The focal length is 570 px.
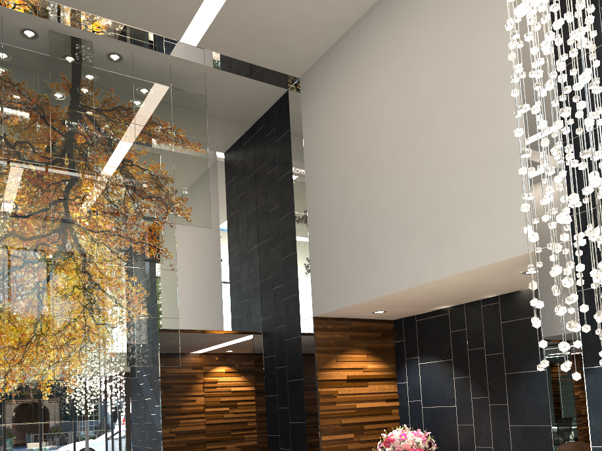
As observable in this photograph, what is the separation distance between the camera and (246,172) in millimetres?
8775

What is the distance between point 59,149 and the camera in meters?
6.48

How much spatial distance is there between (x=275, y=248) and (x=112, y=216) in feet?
7.69

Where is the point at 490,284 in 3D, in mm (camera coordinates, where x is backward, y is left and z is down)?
(-5641, -1887, 580)

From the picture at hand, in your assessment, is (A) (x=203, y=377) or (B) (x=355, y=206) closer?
(B) (x=355, y=206)

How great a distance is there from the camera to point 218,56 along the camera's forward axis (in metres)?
7.47

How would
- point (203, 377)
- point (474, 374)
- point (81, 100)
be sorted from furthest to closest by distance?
1. point (203, 377)
2. point (81, 100)
3. point (474, 374)

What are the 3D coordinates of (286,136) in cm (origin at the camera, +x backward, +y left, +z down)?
(-814, 20, -116)

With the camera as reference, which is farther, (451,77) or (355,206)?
(355,206)

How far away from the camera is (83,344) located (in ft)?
19.4

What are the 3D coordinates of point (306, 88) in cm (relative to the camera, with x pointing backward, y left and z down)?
(-781, -7, -169)

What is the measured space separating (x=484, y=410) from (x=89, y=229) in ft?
15.9

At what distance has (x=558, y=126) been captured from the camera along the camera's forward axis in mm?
2520

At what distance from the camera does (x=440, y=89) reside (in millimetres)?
5665

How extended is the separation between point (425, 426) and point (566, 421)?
10.2ft

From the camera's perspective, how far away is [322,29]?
7.11 meters

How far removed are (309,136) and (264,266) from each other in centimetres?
190

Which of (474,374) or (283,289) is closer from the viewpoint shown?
(474,374)

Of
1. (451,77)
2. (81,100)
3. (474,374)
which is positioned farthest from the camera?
(81,100)

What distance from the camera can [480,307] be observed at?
21.1ft

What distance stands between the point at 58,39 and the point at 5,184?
5.92ft

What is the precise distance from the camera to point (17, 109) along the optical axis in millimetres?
6376

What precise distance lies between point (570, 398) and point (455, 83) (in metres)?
2.98
